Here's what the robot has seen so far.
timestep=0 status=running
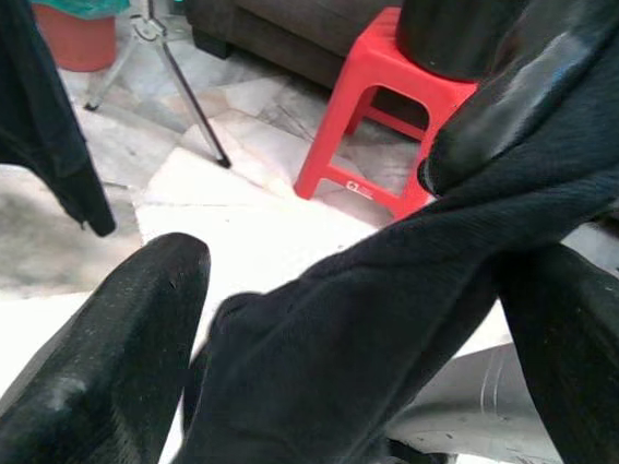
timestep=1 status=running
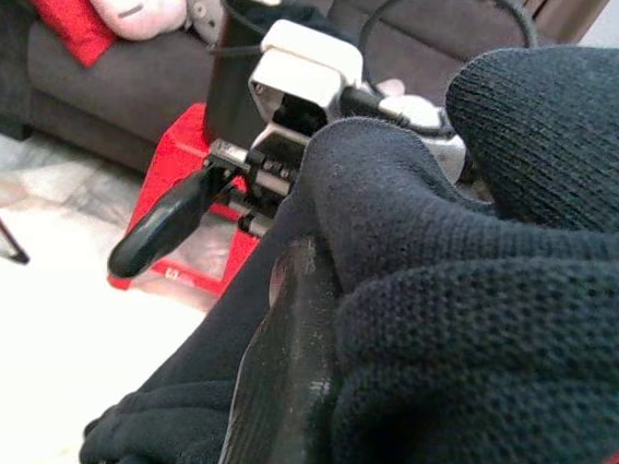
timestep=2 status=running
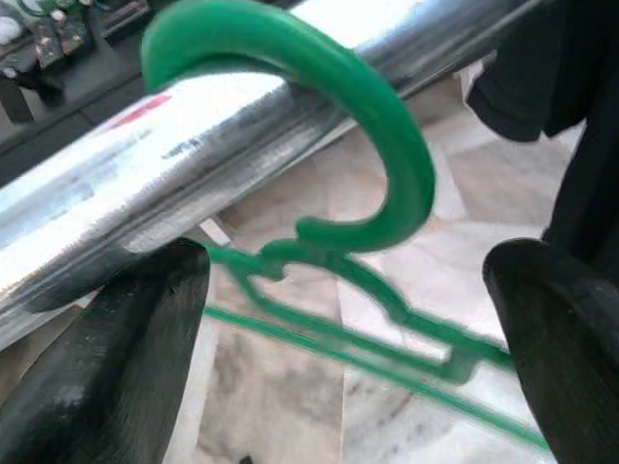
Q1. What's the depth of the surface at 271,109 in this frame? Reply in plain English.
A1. The range from the camera to the surface at 271,109 is 7 centimetres.

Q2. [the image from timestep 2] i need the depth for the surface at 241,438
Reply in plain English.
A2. The camera sees the surface at 241,438 at a depth of 87 centimetres.

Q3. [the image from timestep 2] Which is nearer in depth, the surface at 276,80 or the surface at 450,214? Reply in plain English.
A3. Of the surface at 450,214 and the surface at 276,80, the one nearer the lens is the surface at 276,80.

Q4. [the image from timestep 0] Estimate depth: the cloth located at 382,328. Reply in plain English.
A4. The cloth located at 382,328 is at a depth of 9 centimetres.

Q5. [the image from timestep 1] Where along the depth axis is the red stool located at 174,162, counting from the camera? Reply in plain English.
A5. The distance between the camera and the red stool located at 174,162 comes out to 86 centimetres.

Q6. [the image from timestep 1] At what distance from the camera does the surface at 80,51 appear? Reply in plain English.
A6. Looking through the camera, the surface at 80,51 is about 104 centimetres away.

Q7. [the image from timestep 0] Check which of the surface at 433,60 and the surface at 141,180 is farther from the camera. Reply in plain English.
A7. Of the surface at 433,60 and the surface at 141,180, the one with the larger depth is the surface at 141,180.

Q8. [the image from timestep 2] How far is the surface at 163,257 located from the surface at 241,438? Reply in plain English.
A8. distance from the surface at 163,257 to the surface at 241,438 is roughly 89 centimetres

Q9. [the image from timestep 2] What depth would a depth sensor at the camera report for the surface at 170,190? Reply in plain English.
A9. Measured from the camera, the surface at 170,190 is 7 centimetres away.

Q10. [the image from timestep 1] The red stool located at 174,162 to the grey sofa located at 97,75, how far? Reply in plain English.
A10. In the real scene, the red stool located at 174,162 and the grey sofa located at 97,75 are separated by 41 centimetres, point to point.

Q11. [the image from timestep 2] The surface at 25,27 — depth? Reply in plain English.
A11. As far as I can tell, the surface at 25,27 is 90 centimetres from the camera.

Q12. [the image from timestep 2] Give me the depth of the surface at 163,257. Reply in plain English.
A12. Relative to the camera, the surface at 163,257 sits at a depth of 8 centimetres.

